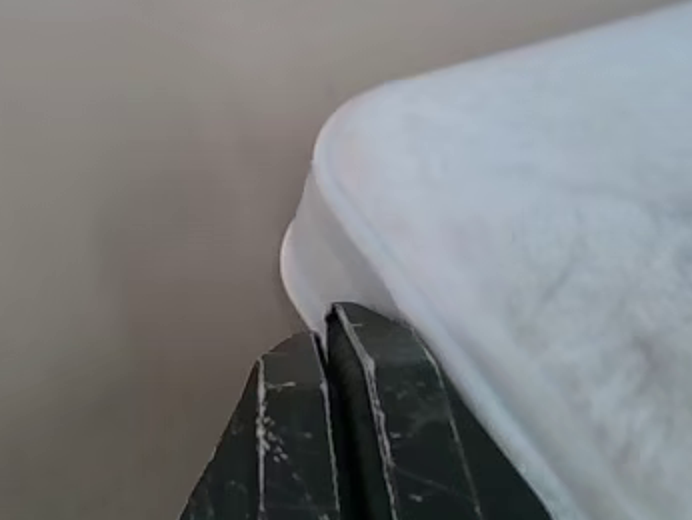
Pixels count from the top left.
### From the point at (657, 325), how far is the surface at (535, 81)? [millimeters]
approx. 47 millimeters

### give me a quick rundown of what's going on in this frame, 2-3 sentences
Two worn black gripper jaws come up from the bottom edge, right next to a pale white object with a rounded corner and raised rims. The object fills most of the right side. Behind it is a plain grey-beige surface.

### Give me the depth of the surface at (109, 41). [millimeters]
approx. 151 millimeters

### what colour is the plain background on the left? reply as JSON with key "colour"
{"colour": "grey-beige"}

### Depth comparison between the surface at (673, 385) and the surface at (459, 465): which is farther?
the surface at (673, 385)

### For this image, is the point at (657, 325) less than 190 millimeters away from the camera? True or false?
true

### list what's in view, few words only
black gripper jaws, white round-cornered object, plain background surface

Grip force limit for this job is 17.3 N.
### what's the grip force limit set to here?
The grip force limit is 17.3 N.

